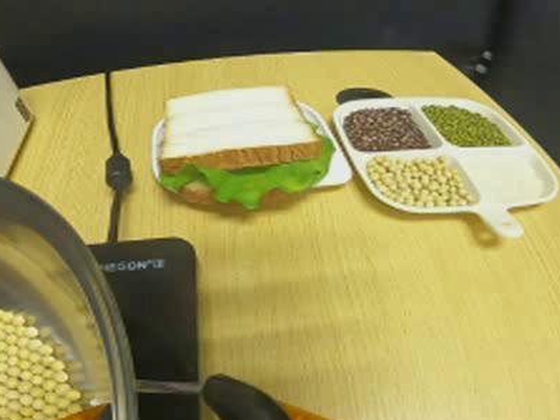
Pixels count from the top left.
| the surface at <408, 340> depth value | 21.3 centimeters. |
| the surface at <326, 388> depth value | 19.3 centimeters. |
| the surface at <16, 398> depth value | 13.9 centimeters. |
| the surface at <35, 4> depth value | 44.1 centimeters. |
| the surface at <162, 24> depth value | 52.6 centimeters. |
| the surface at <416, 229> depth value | 27.0 centimeters. |
